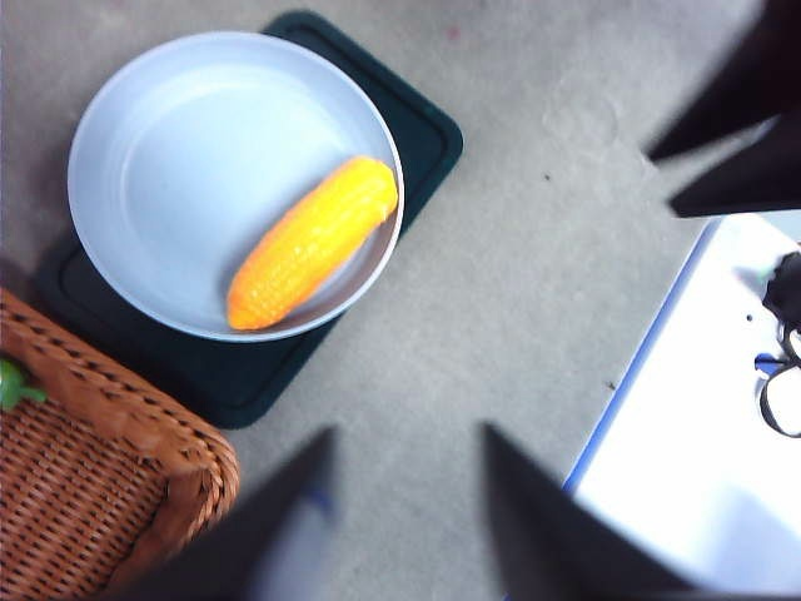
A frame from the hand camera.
Prompt: How wide should I open the fingers to get around the corn?
Response: approximately 1.8 in

Prompt: real length of the corn?
Response: approximately 5.6 in

Prompt: How far does the camera sit from the corn?
Response: approximately 13.6 in

